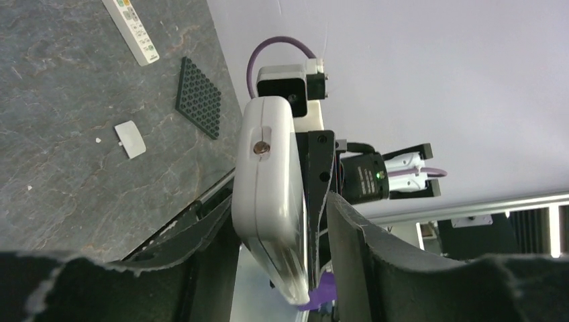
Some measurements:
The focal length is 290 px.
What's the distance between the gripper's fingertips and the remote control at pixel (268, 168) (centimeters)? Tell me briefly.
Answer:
The remote control at pixel (268, 168) is located 5.9cm from the end effector's fingertips.
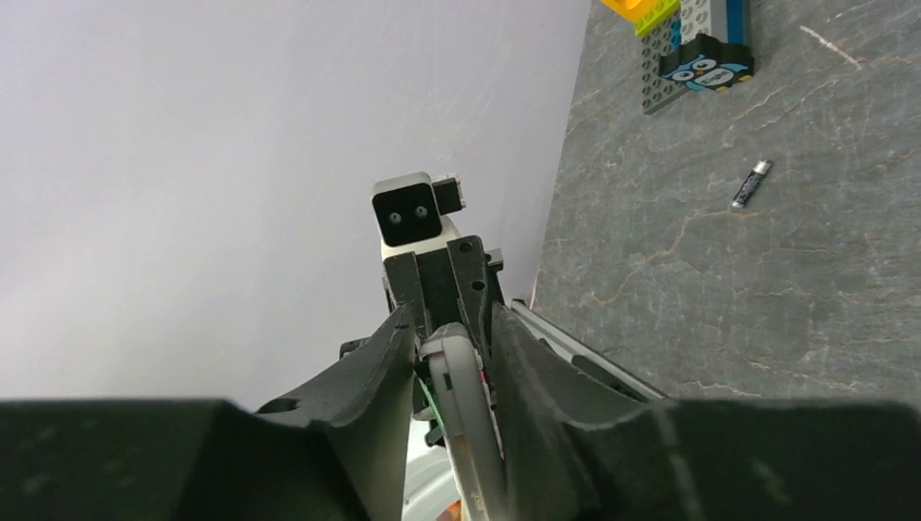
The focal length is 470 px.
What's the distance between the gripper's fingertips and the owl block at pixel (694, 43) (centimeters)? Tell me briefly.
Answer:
The owl block at pixel (694, 43) is located 36.6cm from the end effector's fingertips.
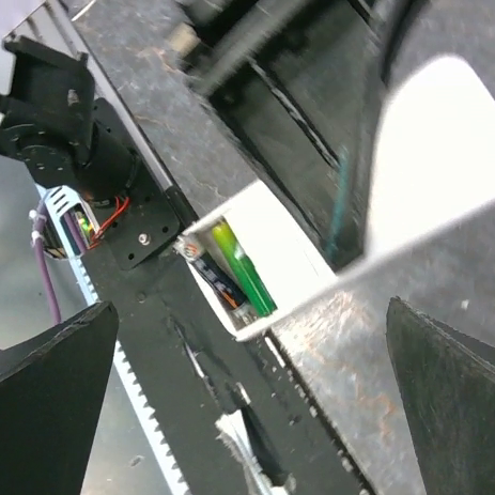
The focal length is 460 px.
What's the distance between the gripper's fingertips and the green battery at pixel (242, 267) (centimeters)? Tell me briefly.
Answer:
The green battery at pixel (242, 267) is located 4.7cm from the end effector's fingertips.
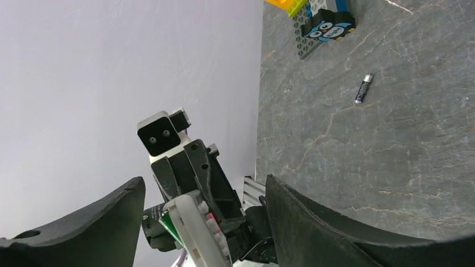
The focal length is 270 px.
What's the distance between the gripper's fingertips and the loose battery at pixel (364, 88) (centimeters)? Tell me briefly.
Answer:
The loose battery at pixel (364, 88) is located 34.7cm from the end effector's fingertips.
